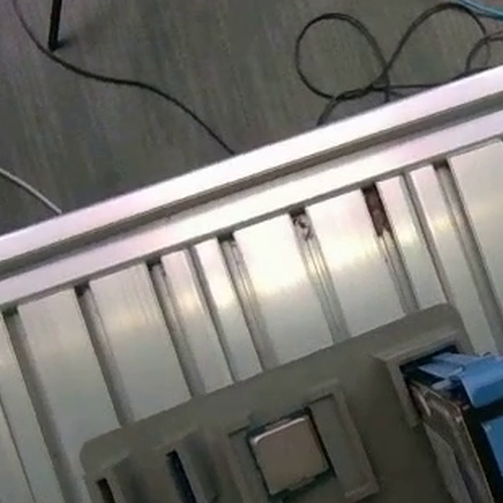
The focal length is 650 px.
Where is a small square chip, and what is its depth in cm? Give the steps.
Pixel: (286, 455)
Edges: (277, 424), (302, 486)
Size in pixels = sqrt((302 - 277)**2 + (486 - 424)**2) = 67 px
True size ~ 3.3 cm
Distance from the camera = focal length * true size / size in pixels = 650 * 3.3 / 67 = 32.0 cm
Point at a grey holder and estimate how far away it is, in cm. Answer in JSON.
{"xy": [154, 442], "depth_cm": 32.5}
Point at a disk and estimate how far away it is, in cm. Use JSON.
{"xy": [502, 460], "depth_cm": 17.7}
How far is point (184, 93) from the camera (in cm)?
118.8
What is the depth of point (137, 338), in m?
0.336
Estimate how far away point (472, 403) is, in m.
0.177
